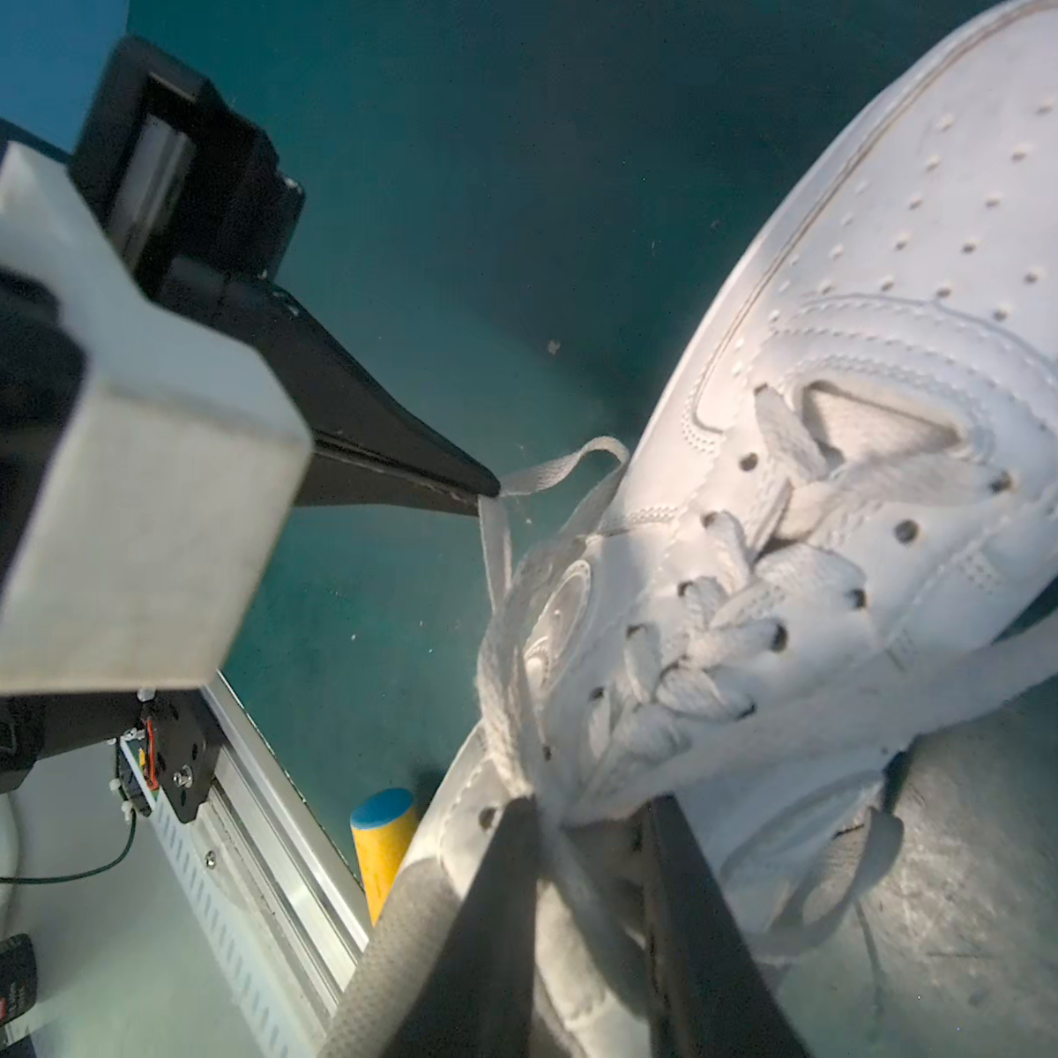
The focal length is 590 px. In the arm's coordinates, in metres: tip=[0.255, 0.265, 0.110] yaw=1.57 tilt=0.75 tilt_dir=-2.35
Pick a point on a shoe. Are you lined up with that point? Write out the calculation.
Shoe: pixel (942, 358)
Where the gripper would land if lowered vertically: (574, 822)
Gap right in the image ≈ 0.050 m
Gap up in the image ≈ 0.069 m
Image right, in the arm's axes = (cos(yaw), sin(yaw)) = (cos(1.57), sin(1.57)) = (0.001, 1.000)
Image up, in the arm's axes = (-sin(yaw), cos(yaw)) = (-1.000, 0.001)
Move = gap right * image right + gap up * image up = 0.050 * (0.001, 1.000) + 0.069 * (-1.000, 0.001) = (-0.069, 0.050) m
New position = tip + move = (0.255, 0.265) + (-0.069, 0.050) = (0.186, 0.315) m
Length of the move = sqrt((-0.069)^2 + 0.050^2) = 0.085 m
Lined up (within 0.02 m)? 0.085 >= 0.02, so no
